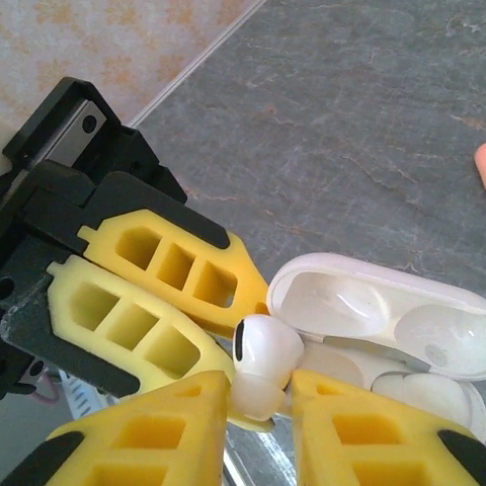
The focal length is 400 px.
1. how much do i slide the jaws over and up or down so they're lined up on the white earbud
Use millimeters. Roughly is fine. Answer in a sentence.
The offset is 0 mm right and 8 mm up.
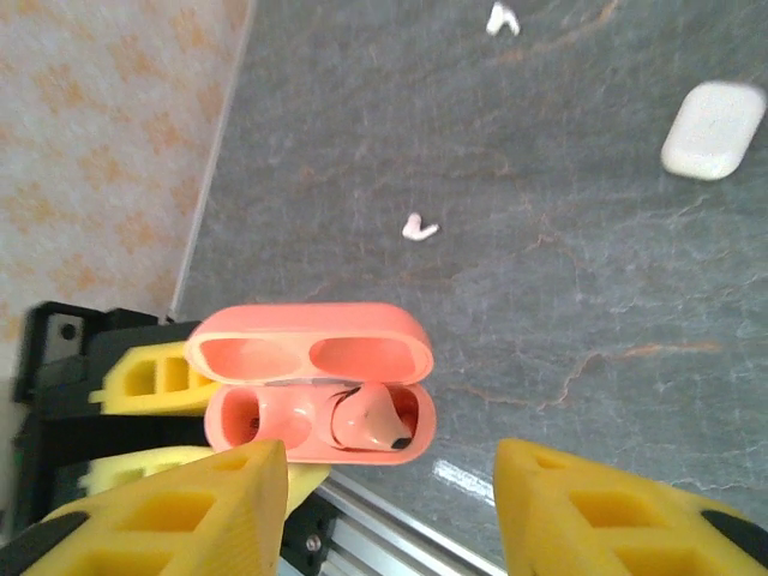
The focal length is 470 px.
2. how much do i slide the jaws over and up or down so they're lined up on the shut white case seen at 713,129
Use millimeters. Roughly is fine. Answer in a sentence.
The offset is 203 mm right and 33 mm up.
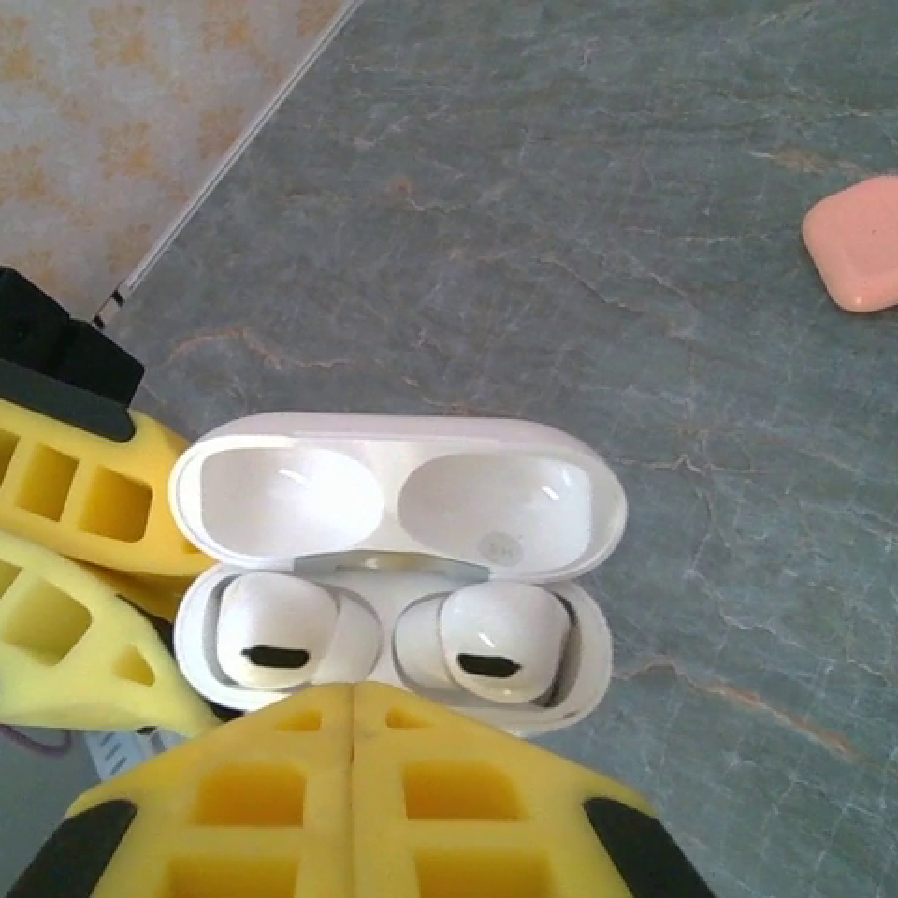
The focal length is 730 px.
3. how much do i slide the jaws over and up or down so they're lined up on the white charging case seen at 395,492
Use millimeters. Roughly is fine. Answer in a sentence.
The offset is 5 mm right and 25 mm up.
